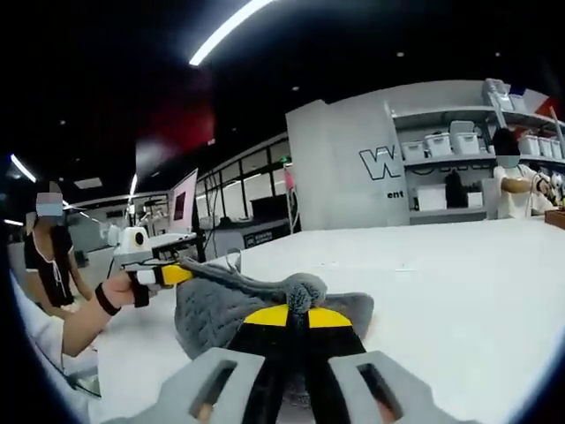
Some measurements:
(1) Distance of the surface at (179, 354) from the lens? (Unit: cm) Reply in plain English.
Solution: The surface at (179, 354) has a depth from the camera of 16.7 cm.
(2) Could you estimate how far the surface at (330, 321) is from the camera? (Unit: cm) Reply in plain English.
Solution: From where the picture was taken, the surface at (330, 321) is about 8.7 cm away.
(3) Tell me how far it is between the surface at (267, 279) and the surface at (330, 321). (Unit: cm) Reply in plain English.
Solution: The direct distance between the surface at (267, 279) and the surface at (330, 321) works out to 28.7 cm.
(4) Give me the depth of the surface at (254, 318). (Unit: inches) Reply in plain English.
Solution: From the viewpoint of this photo, the surface at (254, 318) is 3.5 in away.
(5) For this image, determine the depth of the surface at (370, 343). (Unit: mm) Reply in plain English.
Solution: The surface at (370, 343) is at a depth of 146 mm.
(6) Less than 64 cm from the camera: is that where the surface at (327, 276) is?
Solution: yes
